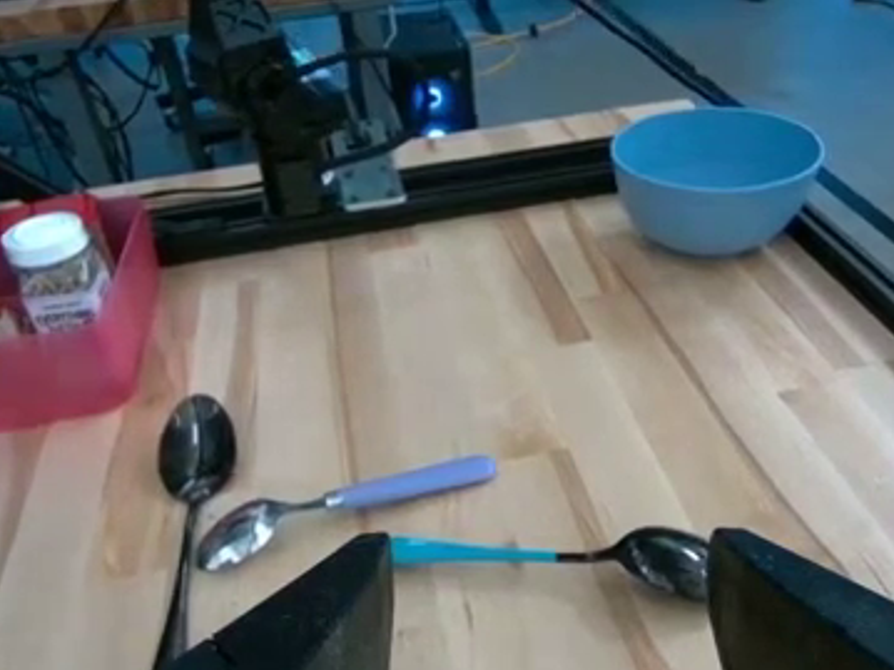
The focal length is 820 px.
Does a 8cm opening suffice to grasp the small jar across its width?

yes

